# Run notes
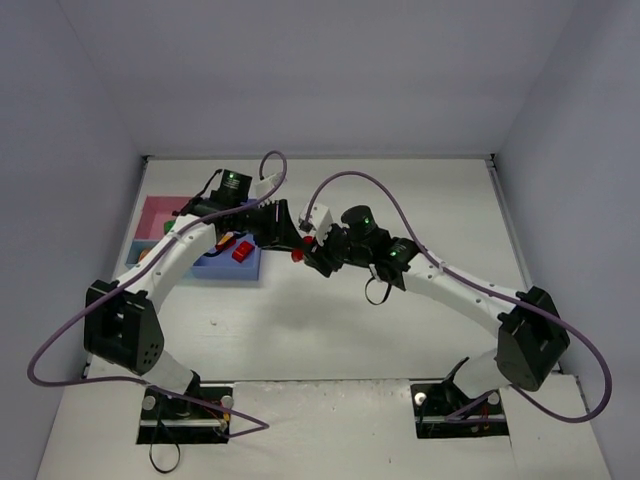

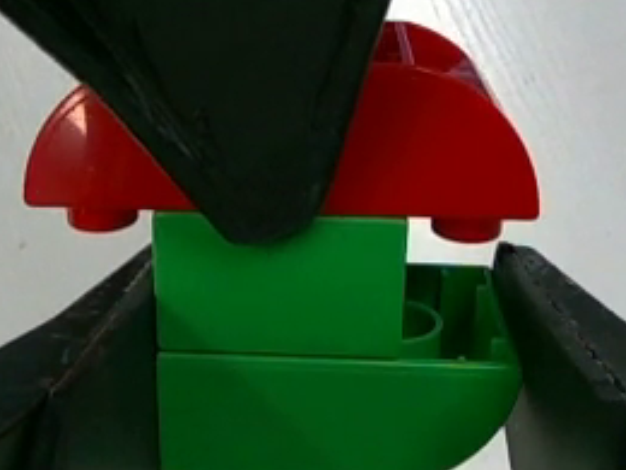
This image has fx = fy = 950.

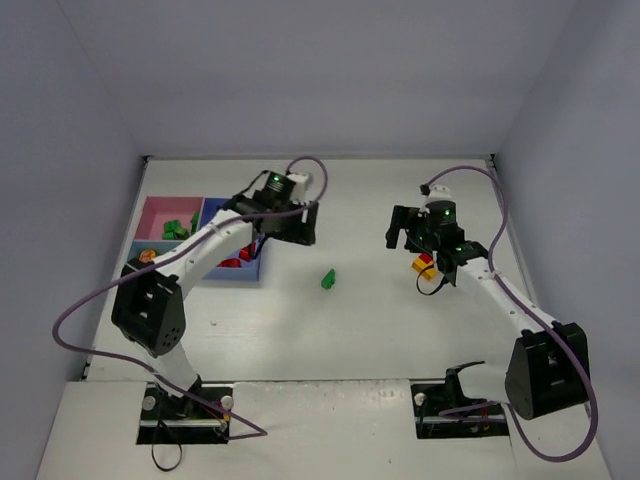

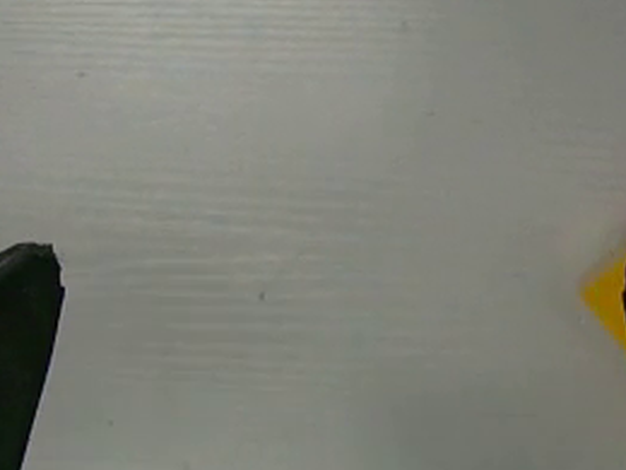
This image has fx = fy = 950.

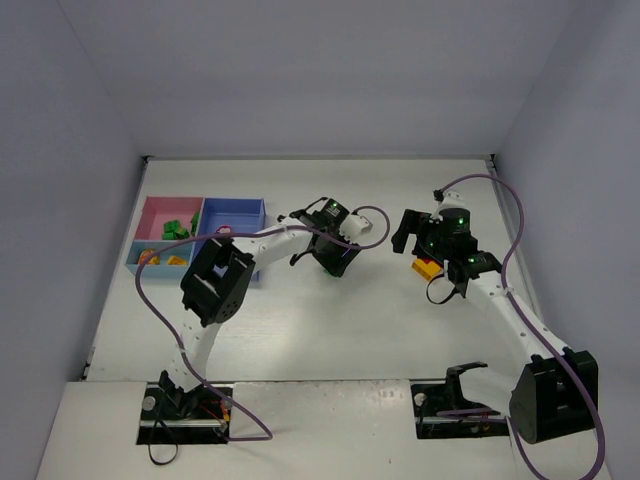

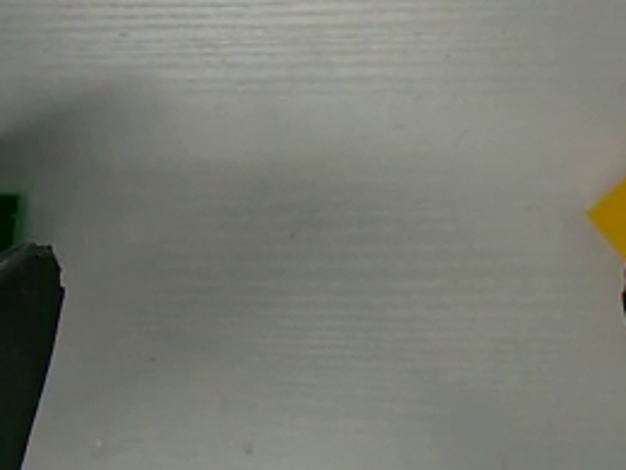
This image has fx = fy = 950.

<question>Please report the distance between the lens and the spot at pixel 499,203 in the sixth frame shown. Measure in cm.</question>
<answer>around 27.9 cm</answer>
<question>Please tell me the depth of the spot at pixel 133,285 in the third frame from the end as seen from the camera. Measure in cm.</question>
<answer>around 29.6 cm</answer>
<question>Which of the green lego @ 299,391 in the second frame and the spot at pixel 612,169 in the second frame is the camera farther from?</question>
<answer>the spot at pixel 612,169 in the second frame</answer>
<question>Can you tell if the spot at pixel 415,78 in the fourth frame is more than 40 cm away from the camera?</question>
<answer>nope</answer>
